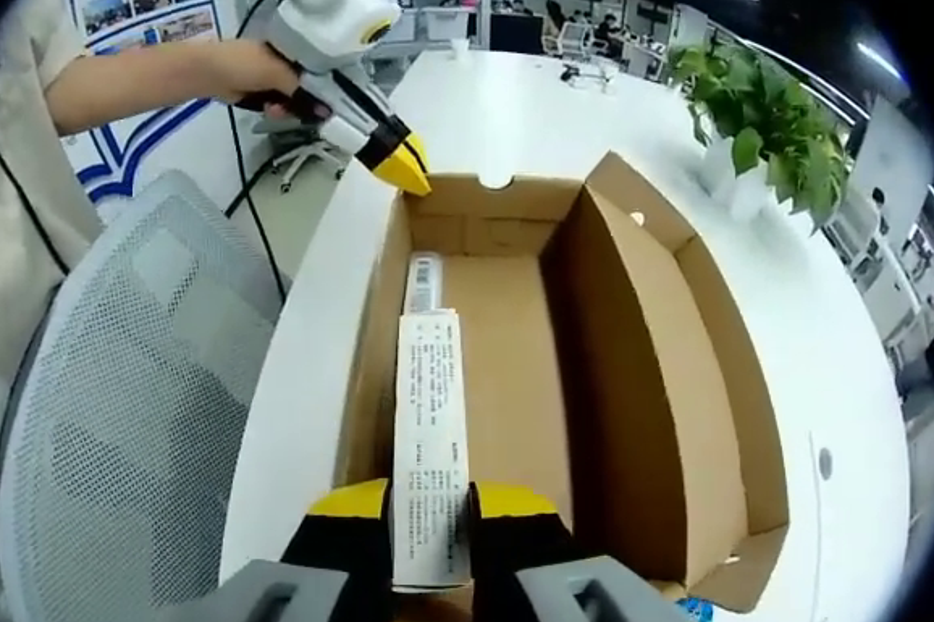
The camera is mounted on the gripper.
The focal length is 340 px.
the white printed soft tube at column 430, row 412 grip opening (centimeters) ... 2.6
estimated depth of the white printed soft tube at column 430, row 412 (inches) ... 5.2
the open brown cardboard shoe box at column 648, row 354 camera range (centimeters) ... 16.0
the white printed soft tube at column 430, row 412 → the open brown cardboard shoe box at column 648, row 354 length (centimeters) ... 12.5
